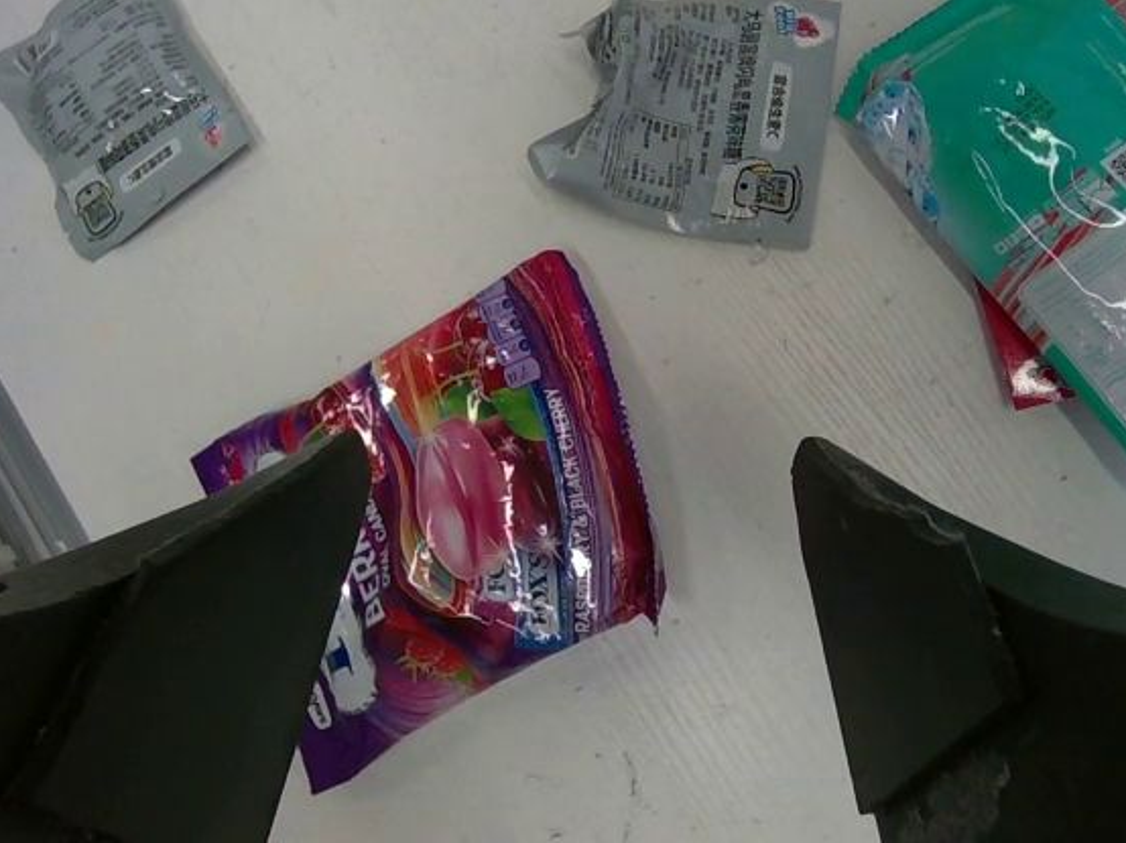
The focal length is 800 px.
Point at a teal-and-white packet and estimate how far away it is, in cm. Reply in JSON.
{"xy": [1070, 214], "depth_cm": 23.8}
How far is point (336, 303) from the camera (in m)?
0.311
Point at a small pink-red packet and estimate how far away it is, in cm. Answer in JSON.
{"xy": [1017, 358], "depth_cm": 25.9}
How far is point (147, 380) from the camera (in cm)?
32.4
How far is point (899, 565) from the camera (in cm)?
9.7
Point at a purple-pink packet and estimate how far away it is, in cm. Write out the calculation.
Position in the image: (472, 519)
Endpoints: (360, 368), (517, 671)
Size in pixels = √((517 − 360)² + (671 − 368)²) = 341 px
Actual size ≈ 11.6 cm
Depth = focal length × actual size / size in pixels = 800 × 11.6 / 341 = 27.2 cm
